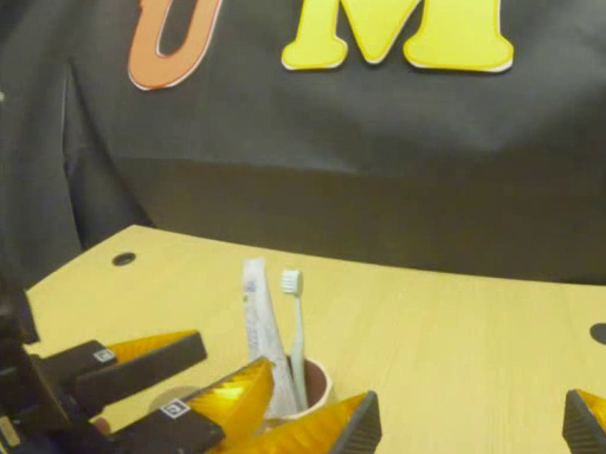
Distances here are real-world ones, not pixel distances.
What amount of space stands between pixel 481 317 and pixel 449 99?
0.331m

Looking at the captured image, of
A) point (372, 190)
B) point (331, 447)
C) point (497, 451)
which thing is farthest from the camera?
point (372, 190)

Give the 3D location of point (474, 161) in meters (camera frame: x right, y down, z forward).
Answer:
(0.219, -0.101, 0.457)

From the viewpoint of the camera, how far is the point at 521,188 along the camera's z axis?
0.441 meters

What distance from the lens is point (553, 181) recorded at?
1.356 ft

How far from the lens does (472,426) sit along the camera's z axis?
287mm

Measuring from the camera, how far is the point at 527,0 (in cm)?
34.0

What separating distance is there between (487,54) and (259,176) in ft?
1.330

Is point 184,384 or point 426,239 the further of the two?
point 426,239

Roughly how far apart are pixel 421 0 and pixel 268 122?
0.305 m

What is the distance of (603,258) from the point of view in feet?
1.399

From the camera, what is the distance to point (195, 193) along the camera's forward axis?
72.8cm

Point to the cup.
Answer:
[313,387]

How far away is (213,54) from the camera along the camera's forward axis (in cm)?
61.1

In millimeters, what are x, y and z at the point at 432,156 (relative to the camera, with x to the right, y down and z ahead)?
(169, -109, 484)

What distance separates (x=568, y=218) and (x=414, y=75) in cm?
31.1

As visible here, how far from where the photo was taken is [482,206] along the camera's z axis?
1.583 ft

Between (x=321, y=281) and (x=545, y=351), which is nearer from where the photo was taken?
(x=545, y=351)
